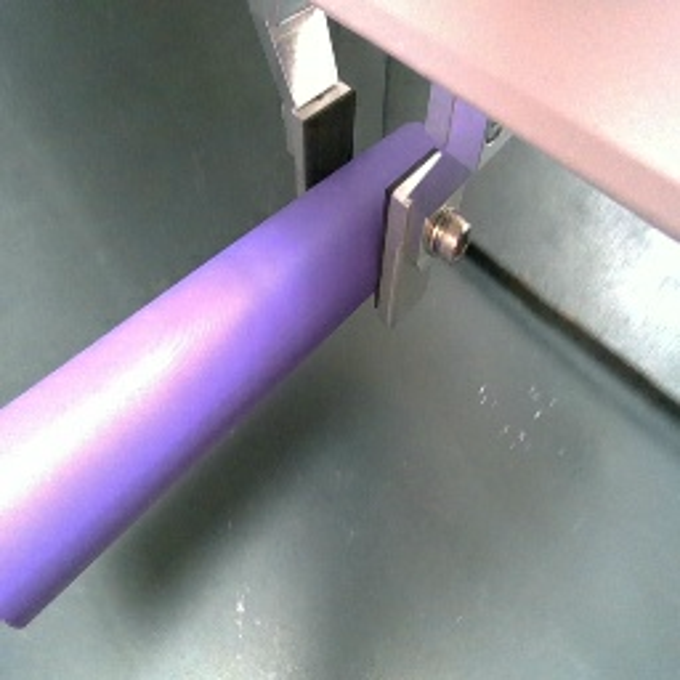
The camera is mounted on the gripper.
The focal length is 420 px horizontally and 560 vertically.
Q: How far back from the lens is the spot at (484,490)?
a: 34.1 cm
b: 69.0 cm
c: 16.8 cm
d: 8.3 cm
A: c
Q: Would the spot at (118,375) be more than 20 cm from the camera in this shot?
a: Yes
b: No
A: b
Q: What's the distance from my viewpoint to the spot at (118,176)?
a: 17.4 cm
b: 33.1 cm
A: a
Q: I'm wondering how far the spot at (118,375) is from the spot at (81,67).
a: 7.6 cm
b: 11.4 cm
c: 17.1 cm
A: b
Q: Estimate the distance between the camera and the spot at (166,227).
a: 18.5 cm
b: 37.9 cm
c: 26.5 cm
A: a
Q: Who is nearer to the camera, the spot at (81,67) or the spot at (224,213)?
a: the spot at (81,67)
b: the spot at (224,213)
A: a
